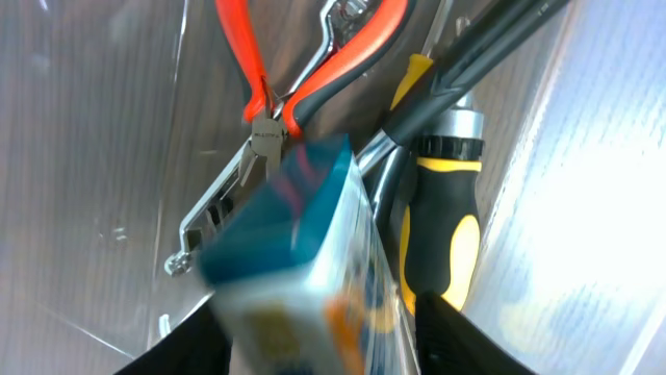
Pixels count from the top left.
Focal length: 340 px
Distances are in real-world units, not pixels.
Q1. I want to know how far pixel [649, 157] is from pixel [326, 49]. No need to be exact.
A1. 14 centimeters

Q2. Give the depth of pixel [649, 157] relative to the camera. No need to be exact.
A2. 13 centimeters

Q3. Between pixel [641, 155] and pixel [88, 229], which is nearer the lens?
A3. pixel [641, 155]

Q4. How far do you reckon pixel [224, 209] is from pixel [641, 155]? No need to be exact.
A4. 18 centimeters

